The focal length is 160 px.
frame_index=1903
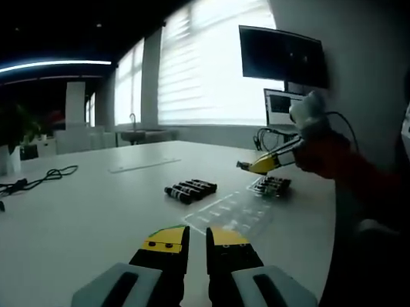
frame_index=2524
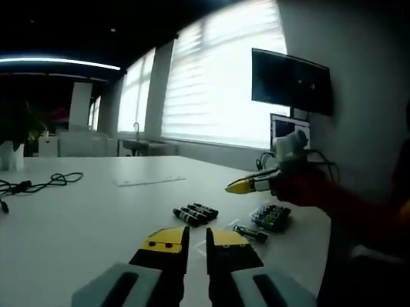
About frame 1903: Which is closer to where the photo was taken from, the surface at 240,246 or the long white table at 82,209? Should be the surface at 240,246.
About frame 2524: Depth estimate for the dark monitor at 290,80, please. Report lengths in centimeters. It's roughly 84.9 centimeters from the lens.
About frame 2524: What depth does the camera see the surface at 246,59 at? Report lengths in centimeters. About 142.4 centimeters from the camera.
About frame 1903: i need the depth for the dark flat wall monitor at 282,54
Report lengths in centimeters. Somewhere near 78.4 centimeters.
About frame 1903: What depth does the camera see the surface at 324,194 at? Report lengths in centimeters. Looks like 28.7 centimeters.
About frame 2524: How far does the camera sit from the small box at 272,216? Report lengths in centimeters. The depth is 33.1 centimeters.
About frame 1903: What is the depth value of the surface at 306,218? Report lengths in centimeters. 21.7 centimeters from the camera.
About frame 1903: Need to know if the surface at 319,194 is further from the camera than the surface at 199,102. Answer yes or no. No.
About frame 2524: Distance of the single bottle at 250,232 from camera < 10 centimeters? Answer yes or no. No.
